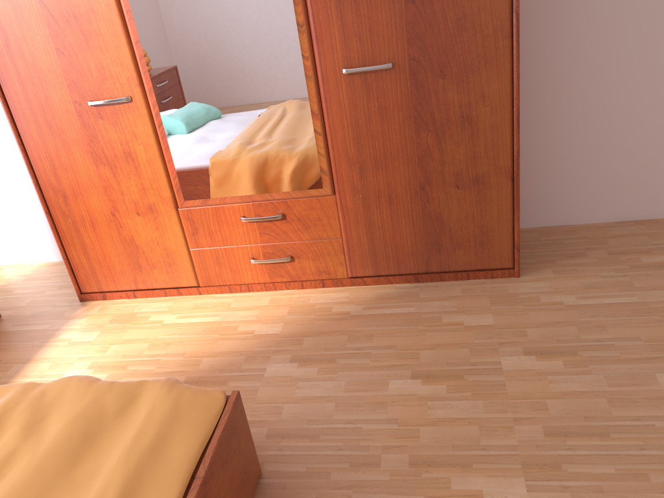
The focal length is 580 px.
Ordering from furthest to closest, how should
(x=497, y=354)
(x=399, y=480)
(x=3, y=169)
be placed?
1. (x=3, y=169)
2. (x=497, y=354)
3. (x=399, y=480)

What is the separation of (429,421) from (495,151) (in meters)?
1.03

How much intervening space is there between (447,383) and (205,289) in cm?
124

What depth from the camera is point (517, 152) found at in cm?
213

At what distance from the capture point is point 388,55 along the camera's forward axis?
2.04 meters

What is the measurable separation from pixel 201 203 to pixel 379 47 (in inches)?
37.9

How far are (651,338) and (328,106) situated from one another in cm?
138

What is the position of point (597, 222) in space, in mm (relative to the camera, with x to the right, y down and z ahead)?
(1244, -123, 2693)

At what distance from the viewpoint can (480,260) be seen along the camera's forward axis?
2.36m

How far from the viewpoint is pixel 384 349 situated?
2.06 meters

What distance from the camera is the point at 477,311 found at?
2.19m

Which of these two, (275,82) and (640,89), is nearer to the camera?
(275,82)

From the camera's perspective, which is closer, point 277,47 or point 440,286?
point 277,47

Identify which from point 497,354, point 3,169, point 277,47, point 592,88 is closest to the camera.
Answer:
point 497,354

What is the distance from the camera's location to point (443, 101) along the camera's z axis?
2.09 meters

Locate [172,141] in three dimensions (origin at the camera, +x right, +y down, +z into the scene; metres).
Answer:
(-0.64, -0.43, 2.30)

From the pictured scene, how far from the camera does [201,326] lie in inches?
93.8

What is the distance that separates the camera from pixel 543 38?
93.2 inches

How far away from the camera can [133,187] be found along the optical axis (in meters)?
2.42

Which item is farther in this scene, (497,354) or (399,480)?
(497,354)

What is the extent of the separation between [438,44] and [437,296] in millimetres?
962

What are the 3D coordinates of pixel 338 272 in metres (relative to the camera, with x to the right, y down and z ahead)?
(0.03, 0.10, 2.48)

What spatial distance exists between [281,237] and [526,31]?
4.33 feet
